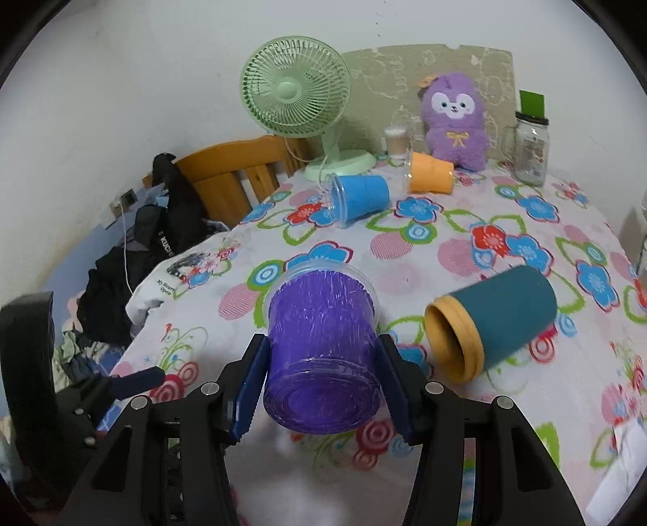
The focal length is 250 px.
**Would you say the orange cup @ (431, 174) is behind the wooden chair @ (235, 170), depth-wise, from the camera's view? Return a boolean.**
False

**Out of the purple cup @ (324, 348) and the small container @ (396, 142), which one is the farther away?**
small container

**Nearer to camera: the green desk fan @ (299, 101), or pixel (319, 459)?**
pixel (319, 459)

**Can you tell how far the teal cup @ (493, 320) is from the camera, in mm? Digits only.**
134

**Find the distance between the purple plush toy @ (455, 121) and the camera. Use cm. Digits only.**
37

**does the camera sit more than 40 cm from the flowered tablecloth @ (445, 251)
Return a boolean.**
False

